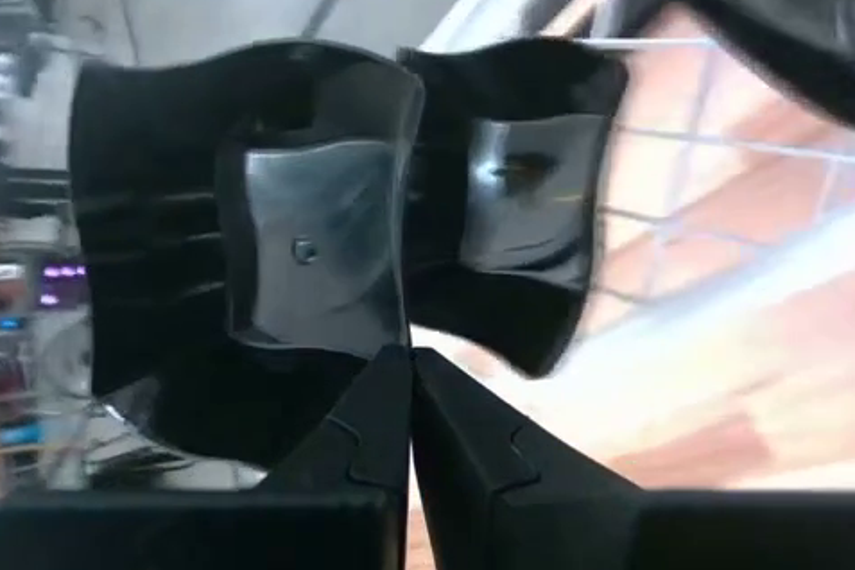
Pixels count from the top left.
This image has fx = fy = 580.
What's the grasp width for the wavy-edged black plate at (250, 250)?
Answer: 2.8 in
